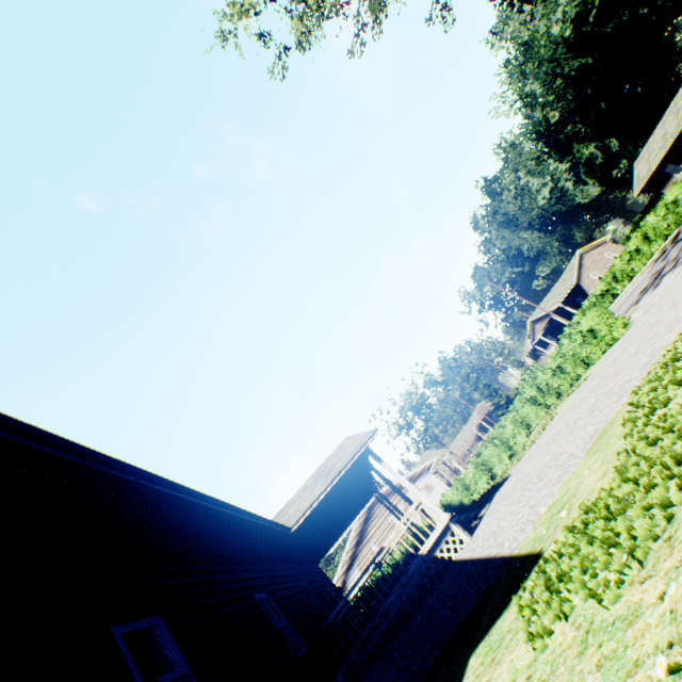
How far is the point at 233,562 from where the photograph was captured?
865 centimetres

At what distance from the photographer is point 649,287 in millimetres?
21219

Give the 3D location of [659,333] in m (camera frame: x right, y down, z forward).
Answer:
(8.73, -0.22, 9.36)

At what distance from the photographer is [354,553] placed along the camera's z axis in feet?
80.2

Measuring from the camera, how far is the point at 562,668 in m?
2.46

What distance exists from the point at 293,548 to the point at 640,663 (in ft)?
42.1

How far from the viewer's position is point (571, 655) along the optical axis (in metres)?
2.45

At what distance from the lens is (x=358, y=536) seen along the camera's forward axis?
25.0m

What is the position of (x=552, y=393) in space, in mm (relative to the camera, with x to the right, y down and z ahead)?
(15440, 3850, 24891)

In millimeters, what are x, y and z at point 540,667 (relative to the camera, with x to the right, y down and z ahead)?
(1572, 2570, 2684)

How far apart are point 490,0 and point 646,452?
73824 mm

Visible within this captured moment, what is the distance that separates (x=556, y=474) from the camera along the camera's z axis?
23.4 feet

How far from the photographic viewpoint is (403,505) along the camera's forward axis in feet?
84.5

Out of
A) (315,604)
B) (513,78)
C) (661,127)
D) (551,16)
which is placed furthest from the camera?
(513,78)

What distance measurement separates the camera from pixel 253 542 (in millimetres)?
8953

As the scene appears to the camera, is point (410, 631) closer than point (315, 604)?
Yes

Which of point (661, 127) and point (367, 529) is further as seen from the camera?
point (661, 127)

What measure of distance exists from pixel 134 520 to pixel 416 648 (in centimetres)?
560

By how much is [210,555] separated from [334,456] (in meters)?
8.76

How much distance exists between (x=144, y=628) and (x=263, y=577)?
20.5ft

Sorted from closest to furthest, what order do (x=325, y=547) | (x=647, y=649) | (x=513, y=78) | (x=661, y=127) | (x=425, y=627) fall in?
(x=647, y=649) → (x=425, y=627) → (x=325, y=547) → (x=661, y=127) → (x=513, y=78)

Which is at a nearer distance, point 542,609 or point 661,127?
point 542,609

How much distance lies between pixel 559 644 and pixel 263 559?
9.97 meters
